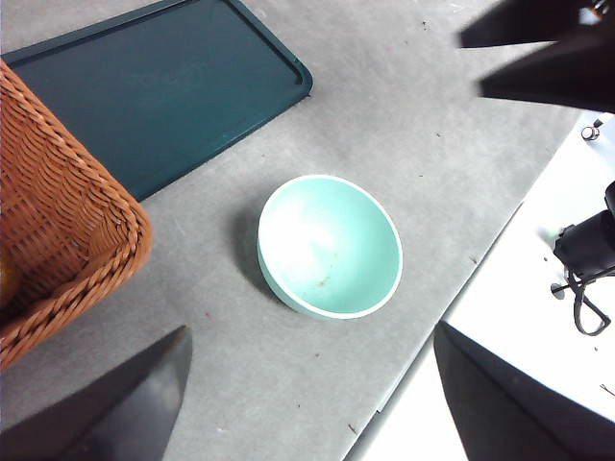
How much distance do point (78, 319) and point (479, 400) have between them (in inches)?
11.22

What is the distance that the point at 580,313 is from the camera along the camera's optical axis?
1.572 feet

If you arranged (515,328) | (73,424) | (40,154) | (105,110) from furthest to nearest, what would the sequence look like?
(515,328)
(105,110)
(40,154)
(73,424)

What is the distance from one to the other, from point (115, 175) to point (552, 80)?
1.013 ft

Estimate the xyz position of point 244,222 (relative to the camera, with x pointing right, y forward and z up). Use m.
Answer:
(-0.061, 0.379, 0.008)

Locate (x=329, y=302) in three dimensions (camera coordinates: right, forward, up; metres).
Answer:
(0.012, 0.363, -0.059)

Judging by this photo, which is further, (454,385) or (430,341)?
(430,341)

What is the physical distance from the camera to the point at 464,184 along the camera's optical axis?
1.661 feet

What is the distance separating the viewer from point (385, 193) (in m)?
0.455

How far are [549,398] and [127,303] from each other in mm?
295

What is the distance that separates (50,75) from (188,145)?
0.406ft

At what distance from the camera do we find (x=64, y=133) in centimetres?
28.5

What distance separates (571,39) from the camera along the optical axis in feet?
0.552

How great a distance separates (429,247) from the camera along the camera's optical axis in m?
0.446

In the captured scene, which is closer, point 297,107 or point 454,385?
point 454,385

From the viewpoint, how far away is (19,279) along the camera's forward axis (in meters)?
0.283

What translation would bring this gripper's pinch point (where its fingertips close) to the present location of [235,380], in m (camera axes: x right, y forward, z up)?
(-0.059, 0.197, -0.080)

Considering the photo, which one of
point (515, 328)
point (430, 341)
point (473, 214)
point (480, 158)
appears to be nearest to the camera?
point (430, 341)

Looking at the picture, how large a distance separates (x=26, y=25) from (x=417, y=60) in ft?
1.425

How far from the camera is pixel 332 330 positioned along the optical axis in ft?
1.203

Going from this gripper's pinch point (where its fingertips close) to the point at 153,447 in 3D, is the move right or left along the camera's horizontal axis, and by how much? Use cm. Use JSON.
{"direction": "left", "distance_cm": 3.8}

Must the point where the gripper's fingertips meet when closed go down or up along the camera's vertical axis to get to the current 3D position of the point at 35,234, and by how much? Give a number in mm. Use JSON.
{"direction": "up", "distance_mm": 27}

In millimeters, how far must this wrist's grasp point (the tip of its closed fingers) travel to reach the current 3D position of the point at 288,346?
233

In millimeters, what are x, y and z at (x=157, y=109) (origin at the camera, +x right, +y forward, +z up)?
(-140, 390, 109)

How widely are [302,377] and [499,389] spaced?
0.271 m

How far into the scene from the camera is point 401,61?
56.1 centimetres

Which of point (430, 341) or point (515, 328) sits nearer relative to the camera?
point (430, 341)
